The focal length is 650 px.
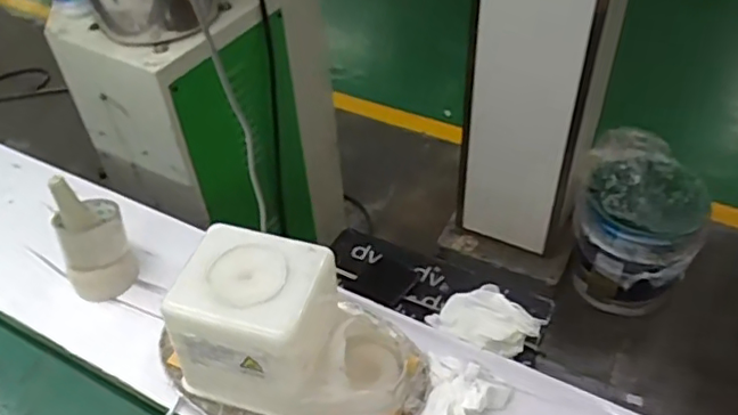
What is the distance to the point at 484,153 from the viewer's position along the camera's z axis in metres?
1.62

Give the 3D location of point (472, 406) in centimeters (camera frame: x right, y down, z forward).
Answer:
(11.4, 21.9, 71.7)

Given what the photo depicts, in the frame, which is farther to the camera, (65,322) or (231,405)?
(65,322)

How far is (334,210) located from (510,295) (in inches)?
41.84

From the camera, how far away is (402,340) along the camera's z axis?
0.79m

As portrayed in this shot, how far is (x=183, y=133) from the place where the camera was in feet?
4.01

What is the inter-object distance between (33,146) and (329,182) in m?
1.03

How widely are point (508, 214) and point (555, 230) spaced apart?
135 millimetres

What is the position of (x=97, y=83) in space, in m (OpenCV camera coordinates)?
(-0.524, -0.239, 1.254)

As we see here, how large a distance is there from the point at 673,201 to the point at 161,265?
1180mm

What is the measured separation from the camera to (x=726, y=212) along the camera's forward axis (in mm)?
1780

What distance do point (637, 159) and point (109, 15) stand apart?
115.1 centimetres

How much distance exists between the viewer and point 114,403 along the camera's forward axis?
2.722 ft

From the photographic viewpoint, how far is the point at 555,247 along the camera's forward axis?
171.9cm

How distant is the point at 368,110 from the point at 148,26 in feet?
3.66

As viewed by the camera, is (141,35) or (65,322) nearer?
(65,322)

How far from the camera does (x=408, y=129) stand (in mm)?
2204

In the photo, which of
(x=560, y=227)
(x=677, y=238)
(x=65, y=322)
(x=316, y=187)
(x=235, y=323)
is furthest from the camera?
(x=316, y=187)

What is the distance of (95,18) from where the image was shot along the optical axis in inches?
48.86

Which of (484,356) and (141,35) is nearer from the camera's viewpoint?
(484,356)

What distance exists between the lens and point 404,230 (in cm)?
195.8

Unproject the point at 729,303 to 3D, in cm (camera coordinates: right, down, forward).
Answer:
(97.3, 26.0, 175.3)

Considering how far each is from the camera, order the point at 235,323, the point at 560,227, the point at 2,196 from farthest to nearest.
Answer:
the point at 560,227 > the point at 2,196 > the point at 235,323
